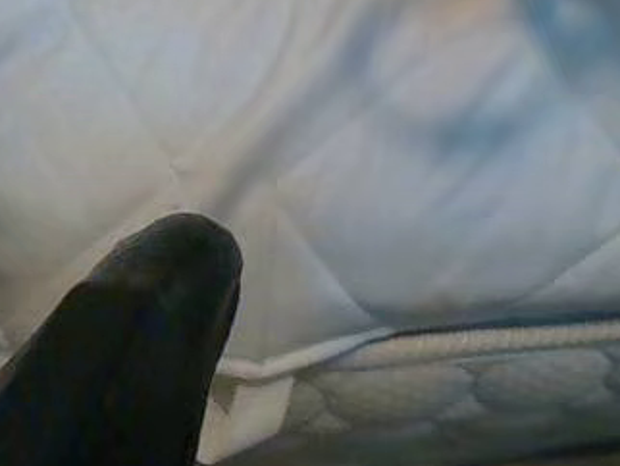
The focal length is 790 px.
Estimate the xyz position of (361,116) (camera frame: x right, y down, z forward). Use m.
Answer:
(0.020, -0.045, 0.302)

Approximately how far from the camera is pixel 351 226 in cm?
30.0

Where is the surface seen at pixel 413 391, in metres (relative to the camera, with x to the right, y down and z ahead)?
(0.047, 0.072, 0.359)

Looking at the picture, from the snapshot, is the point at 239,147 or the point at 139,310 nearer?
the point at 139,310

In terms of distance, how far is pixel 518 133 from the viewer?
30.6 cm

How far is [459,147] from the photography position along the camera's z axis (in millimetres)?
303

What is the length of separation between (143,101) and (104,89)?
0.049 feet

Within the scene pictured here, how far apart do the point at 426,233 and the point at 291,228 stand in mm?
52

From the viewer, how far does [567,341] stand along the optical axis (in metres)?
0.345

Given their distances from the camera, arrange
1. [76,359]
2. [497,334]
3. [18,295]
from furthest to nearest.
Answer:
[497,334], [18,295], [76,359]

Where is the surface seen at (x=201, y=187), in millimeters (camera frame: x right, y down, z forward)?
(-39, -17, 293)

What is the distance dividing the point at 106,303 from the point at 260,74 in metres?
0.237

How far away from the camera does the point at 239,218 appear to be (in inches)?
11.59

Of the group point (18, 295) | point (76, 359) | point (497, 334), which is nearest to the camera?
point (76, 359)

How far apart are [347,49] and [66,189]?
4.61 inches

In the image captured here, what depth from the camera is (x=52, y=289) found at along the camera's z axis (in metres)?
0.290

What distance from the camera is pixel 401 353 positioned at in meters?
0.333

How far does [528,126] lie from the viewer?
1.004 feet

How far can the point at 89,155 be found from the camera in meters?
0.293

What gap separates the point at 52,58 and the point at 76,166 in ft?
0.150

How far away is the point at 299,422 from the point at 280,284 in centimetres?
9.0

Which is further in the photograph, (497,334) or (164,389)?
(497,334)
